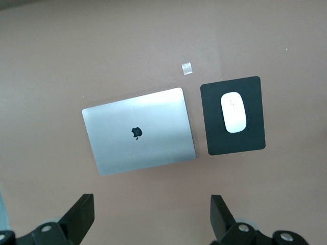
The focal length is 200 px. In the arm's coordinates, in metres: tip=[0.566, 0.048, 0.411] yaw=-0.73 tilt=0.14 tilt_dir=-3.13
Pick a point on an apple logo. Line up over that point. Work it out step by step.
Apple logo: pixel (136, 133)
Spot straight below the gripper: (176, 120)
Gap right in the image ≈ -0.116 m
Gap up in the image ≈ -0.035 m
Image right, in the arm's axes = (cos(yaw), sin(yaw)) = (cos(-0.73), sin(-0.73)) = (0.745, -0.667)
Image up, in the arm's axes = (-sin(yaw), cos(yaw)) = (0.667, 0.745)
Move = gap right * image right + gap up * image up = -0.116 * (0.745, -0.667) + (-0.035) * (0.667, 0.745) = (-0.110, 0.051) m
Goal = tip + move = (0.566, 0.048) + (-0.110, 0.051) = (0.456, 0.099) m
Length of the move = sqrt((-0.110)^2 + 0.051^2) = 0.121 m
Already lined up (within 0.02 m)? 0.121 >= 0.02, so no
